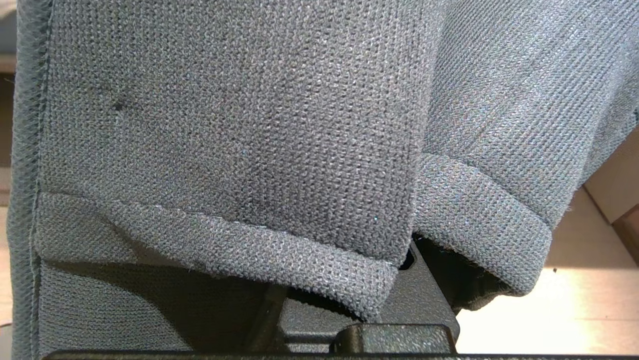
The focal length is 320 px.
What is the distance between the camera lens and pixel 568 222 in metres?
0.866

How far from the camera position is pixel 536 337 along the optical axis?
679mm

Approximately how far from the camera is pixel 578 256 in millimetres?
805

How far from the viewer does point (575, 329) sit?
69.1 cm

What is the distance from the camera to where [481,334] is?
68.3cm

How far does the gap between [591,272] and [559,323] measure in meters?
0.183

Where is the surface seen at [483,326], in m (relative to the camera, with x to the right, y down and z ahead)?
(0.350, 0.314, 0.693)

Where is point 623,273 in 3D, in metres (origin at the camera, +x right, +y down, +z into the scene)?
(0.733, 0.225, 0.777)

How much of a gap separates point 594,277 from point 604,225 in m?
0.184

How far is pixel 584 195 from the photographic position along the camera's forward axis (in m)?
0.931

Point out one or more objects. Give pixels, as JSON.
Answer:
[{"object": "slippers", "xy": [240, 124]}]

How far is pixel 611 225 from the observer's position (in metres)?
0.867

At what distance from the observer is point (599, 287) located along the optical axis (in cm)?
75.4
